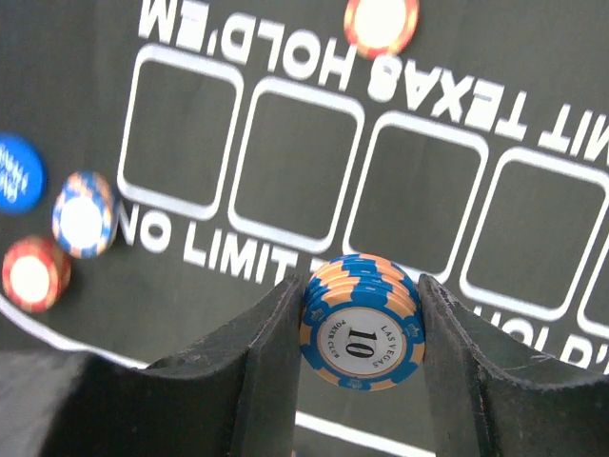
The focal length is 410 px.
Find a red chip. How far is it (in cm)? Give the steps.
Pixel: (34, 261)
Edge pixels: (7, 253), (61, 291)
Apparent size = sqrt((61 - 7)**2 + (291 - 253)**2) = 66 px
Physical size ~ 4.5 cm
Depth = focal length * physical size / apparent size = 410 * 4.5 / 66 = 28.0 cm
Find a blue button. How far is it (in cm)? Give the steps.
Pixel: (9, 168)
Edge pixels: (9, 133), (9, 213)
Apparent size = 213 - 133 = 80 px
Physical size ~ 5.4 cm
Depth = focal length * physical size / apparent size = 410 * 5.4 / 80 = 27.7 cm
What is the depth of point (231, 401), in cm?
6.6
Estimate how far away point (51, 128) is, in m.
0.271
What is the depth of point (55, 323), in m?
0.298
